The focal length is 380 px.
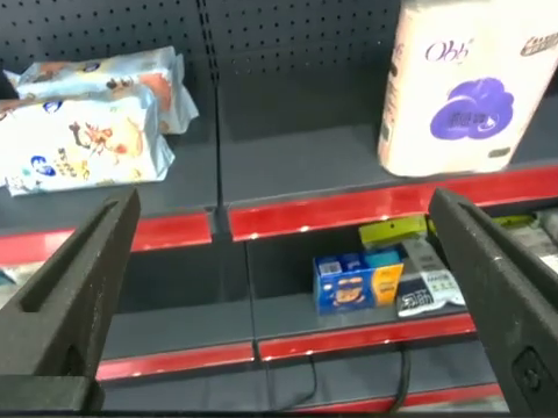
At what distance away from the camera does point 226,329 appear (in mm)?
787

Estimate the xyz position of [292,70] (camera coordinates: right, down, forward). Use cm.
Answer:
(2.3, -24.3, 66.7)

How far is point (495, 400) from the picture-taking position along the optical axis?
1148mm

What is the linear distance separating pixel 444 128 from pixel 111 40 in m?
0.513

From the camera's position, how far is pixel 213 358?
2.549ft

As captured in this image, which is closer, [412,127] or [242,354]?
[412,127]

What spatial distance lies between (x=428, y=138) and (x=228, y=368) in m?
0.932

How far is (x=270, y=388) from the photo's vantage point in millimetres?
1075

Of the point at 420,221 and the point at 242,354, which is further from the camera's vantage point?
the point at 420,221

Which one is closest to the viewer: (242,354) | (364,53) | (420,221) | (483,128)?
(483,128)

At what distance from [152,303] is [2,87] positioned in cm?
51.2

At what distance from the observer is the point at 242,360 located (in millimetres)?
781

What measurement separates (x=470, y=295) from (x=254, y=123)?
50.4 centimetres

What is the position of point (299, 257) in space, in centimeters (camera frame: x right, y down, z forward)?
(4.7, 11.7, 90.2)

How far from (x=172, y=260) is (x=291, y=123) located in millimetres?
514

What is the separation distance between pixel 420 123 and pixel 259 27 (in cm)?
32.9

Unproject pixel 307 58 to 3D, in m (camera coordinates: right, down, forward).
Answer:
(0.048, -0.258, 0.653)

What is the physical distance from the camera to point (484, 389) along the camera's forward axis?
1.100 meters

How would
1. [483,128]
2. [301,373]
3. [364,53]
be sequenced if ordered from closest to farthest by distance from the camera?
1. [483,128]
2. [364,53]
3. [301,373]

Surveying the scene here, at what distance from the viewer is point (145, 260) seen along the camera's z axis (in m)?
0.918

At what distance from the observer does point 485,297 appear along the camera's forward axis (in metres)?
0.098

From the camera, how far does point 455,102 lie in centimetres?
40.8

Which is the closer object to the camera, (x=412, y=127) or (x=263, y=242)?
(x=412, y=127)
